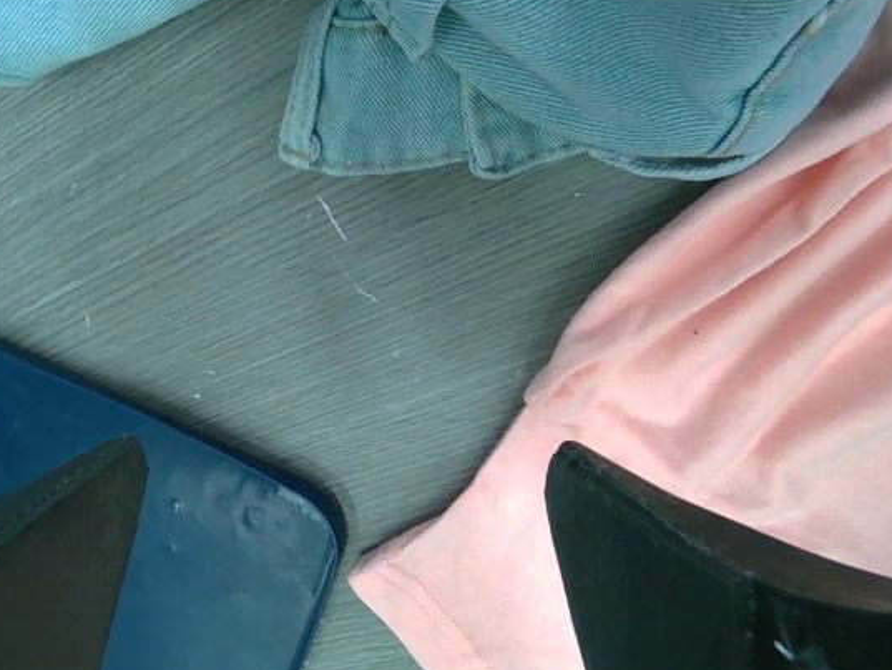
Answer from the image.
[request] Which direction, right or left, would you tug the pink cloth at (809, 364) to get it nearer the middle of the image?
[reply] left
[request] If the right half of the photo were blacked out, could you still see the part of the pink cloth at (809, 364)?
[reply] no
